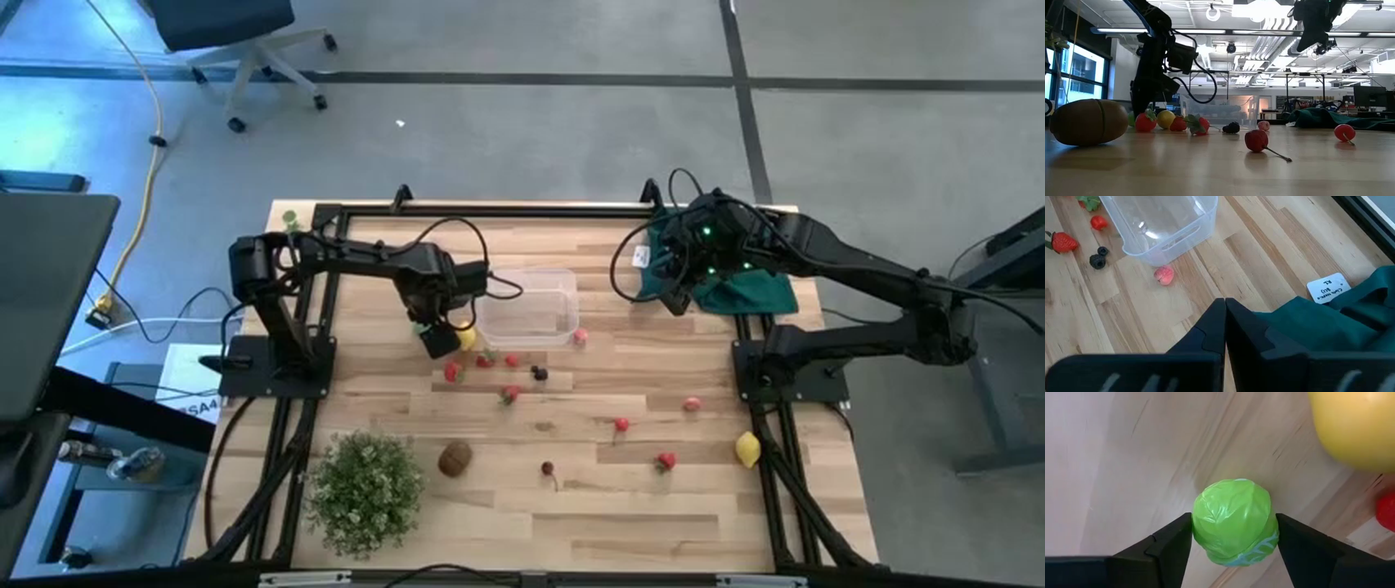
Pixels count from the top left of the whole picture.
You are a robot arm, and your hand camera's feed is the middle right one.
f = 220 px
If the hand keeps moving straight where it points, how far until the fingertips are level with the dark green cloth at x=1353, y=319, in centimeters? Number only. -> 13.3
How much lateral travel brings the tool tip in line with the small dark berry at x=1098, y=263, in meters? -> left by 0.182
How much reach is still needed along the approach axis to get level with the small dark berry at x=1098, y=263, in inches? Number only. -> 9.6
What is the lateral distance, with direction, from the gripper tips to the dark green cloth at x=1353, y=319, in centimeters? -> right by 16.9
